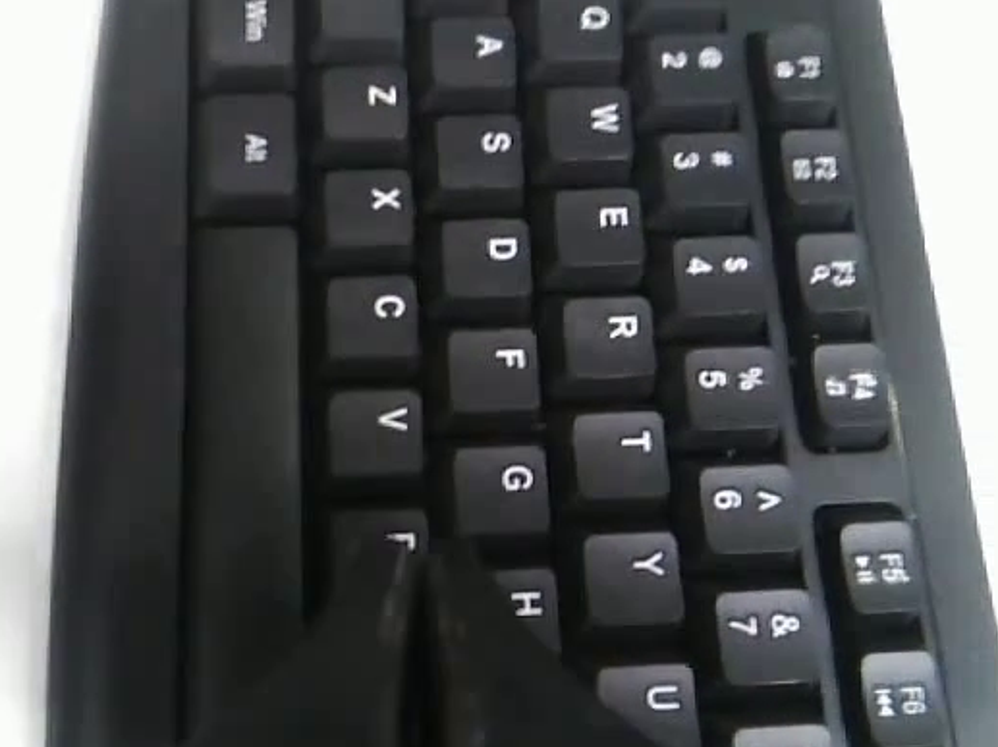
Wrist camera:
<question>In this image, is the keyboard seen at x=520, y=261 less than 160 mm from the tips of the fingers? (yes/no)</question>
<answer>Yes.</answer>
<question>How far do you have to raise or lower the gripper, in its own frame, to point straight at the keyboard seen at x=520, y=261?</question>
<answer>39 mm up.</answer>
